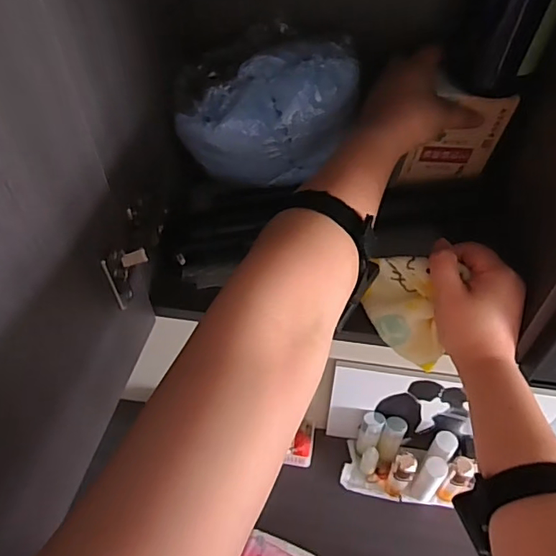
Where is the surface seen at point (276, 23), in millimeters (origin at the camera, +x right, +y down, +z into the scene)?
(-2, -252, 495)

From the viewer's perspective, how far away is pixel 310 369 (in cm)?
30.3

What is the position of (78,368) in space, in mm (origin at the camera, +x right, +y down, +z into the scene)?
(-141, 64, 354)

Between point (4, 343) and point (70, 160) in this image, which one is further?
point (70, 160)

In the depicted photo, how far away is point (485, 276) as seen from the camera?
0.40 m

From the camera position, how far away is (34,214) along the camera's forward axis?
0.29 metres

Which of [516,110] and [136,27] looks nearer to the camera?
[136,27]

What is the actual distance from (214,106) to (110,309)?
0.679ft

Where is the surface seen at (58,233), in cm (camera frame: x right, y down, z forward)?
(-13.7, -2.8, 31.1)

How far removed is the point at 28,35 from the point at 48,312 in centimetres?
15.7

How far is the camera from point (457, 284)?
0.40m

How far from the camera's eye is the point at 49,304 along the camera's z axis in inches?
12.31

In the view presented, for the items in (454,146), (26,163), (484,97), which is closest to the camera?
(26,163)

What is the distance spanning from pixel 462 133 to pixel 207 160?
25.1 cm

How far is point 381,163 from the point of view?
38.2cm

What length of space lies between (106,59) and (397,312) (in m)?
0.31

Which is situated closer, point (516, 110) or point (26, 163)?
point (26, 163)

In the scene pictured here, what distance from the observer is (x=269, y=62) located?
454 mm

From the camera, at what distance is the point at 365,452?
1.11m

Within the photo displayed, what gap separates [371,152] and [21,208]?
0.790ft

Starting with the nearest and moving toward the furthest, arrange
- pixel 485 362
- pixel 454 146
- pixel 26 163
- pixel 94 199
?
pixel 26 163 → pixel 94 199 → pixel 485 362 → pixel 454 146

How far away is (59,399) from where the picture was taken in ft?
1.11

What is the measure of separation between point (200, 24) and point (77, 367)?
1.127 feet
